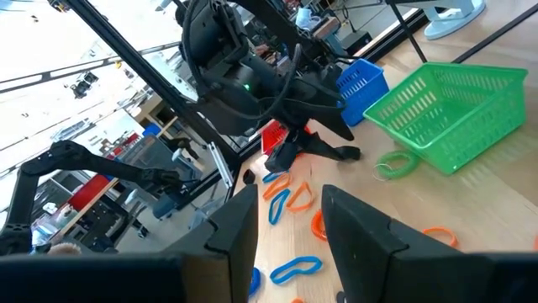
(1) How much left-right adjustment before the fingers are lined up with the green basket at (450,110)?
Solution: right: 8.9 inches
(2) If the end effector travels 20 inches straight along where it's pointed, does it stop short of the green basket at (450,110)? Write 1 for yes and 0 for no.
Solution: 0
